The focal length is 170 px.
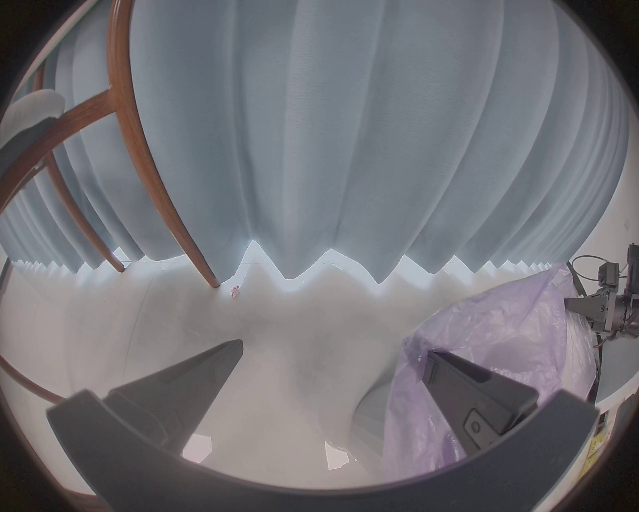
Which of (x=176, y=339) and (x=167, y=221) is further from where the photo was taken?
(x=176, y=339)

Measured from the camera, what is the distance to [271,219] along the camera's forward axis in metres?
0.290

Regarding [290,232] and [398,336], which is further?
[398,336]

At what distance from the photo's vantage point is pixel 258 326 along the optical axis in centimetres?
32.4

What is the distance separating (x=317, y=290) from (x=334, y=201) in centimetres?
19.9

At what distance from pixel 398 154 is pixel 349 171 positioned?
0.091m

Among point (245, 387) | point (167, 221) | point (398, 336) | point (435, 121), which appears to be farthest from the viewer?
point (398, 336)

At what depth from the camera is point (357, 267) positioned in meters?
0.445

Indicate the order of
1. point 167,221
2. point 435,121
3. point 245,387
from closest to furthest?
point 435,121 < point 167,221 < point 245,387

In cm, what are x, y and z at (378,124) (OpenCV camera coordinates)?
(8.8, -19.6, 21.0)

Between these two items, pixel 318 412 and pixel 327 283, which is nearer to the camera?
pixel 318 412

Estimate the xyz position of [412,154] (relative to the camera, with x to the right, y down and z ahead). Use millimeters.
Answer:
(133, -145, 206)

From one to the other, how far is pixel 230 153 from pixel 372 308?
0.425 m

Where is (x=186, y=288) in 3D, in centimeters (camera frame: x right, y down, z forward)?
(-32.0, 7.7, 34.6)

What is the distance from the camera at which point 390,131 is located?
20.7 centimetres

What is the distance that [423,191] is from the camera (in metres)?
0.225

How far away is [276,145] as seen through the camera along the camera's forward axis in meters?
0.183

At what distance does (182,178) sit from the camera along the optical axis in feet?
0.595

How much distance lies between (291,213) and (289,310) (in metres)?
0.209

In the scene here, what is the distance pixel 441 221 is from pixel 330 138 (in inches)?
11.64

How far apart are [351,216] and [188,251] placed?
318 millimetres

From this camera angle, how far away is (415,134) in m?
0.187

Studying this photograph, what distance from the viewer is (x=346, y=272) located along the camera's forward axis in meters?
0.433
